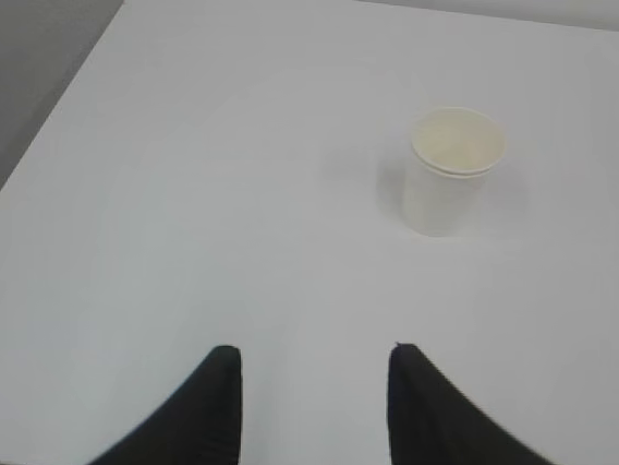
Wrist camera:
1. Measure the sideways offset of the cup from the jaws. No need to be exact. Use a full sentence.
I need to move sideways to line up with the cup, and the move is 5 inches to the right.
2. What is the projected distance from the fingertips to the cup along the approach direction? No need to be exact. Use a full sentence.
The fingertips would draw level with the cup after a forward move of 14 inches.
